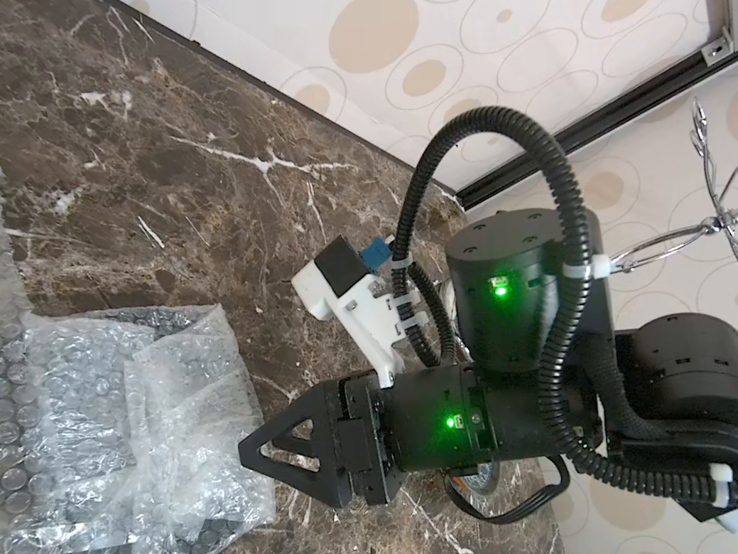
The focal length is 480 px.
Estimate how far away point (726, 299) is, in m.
0.69
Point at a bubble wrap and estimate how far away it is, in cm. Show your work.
Pixel: (150, 491)
Opposite edges: (35, 453), (236, 444)
Size in the image = √((236 - 35)² + (453 - 444)²) = 201 px
Physical size ≈ 11.3 cm
Distance = focal length × physical size / size in the image = 480 × 11.3 / 201 = 27.0 cm
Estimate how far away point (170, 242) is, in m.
0.36
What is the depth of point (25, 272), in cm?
27.9
